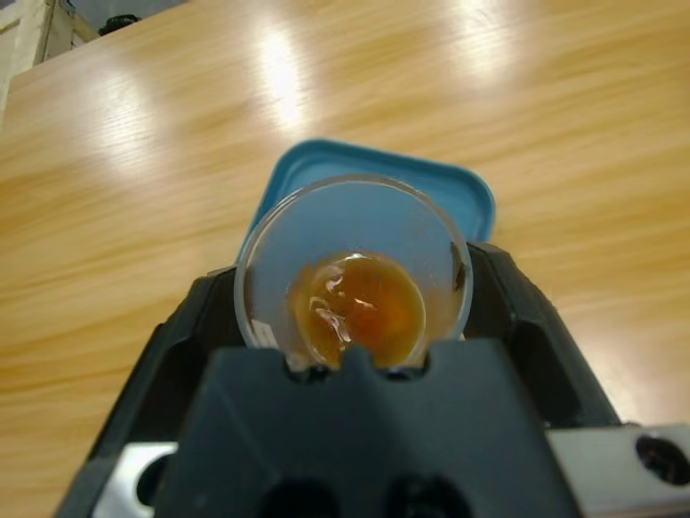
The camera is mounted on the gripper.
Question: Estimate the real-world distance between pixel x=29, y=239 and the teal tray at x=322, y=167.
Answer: 31.7 centimeters.

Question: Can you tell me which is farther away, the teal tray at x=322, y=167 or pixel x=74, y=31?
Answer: Pixel x=74, y=31.

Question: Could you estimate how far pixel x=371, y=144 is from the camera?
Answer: 26.6 centimeters.

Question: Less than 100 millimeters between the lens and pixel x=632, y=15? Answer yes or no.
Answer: No.

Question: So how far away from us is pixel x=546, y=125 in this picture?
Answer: 23.9 centimeters.

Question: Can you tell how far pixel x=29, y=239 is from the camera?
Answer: 32.2 centimeters.

